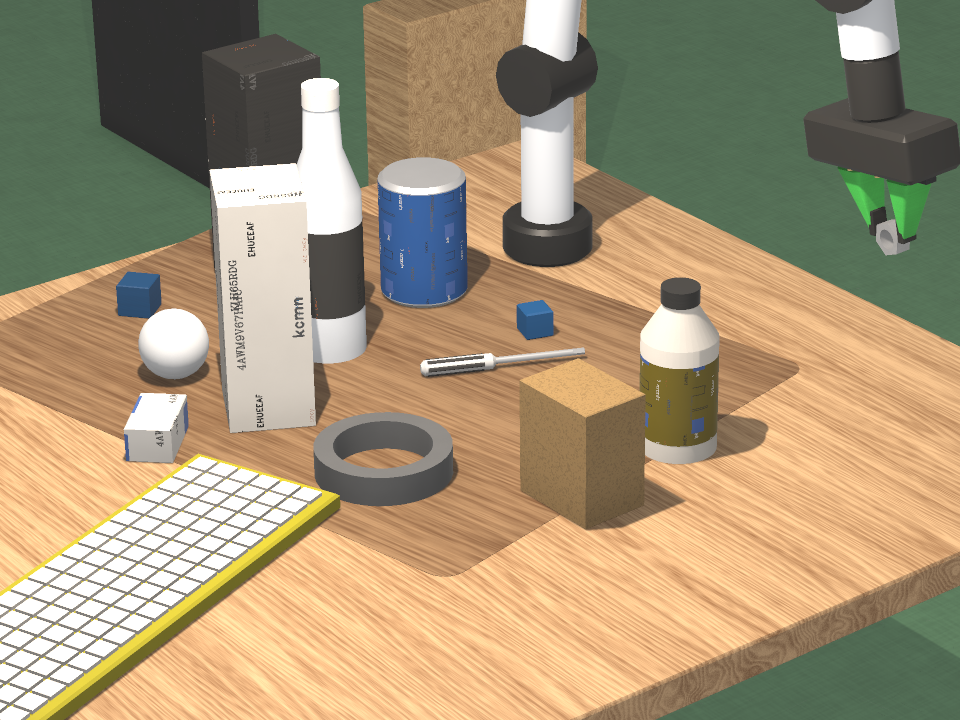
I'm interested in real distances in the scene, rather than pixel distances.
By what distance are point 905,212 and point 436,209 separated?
1.299ft

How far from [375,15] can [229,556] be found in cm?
211.6

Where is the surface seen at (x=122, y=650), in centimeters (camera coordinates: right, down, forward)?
(-24.2, 19.7, 205.2)

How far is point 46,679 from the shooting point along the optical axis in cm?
201.5

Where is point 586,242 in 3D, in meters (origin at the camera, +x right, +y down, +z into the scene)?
(0.093, -0.102, 2.636)

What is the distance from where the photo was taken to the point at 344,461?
2267mm

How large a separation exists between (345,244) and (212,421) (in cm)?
18.0

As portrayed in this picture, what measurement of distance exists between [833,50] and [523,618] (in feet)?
10.179

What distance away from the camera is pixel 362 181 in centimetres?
460.7

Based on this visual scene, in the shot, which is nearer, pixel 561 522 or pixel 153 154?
pixel 561 522

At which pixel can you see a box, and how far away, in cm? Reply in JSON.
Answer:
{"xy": [263, 297], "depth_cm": 231.3}

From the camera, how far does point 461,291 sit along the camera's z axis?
2.568 meters

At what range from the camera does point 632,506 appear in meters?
2.241

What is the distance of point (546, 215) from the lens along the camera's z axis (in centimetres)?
262.2

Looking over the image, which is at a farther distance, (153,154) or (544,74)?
(153,154)

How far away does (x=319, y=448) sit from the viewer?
2.286 meters

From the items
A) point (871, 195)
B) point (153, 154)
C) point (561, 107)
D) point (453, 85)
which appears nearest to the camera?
point (871, 195)

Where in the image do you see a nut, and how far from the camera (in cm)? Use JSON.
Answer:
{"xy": [889, 238], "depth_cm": 242.6}

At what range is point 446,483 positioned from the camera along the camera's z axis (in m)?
2.280
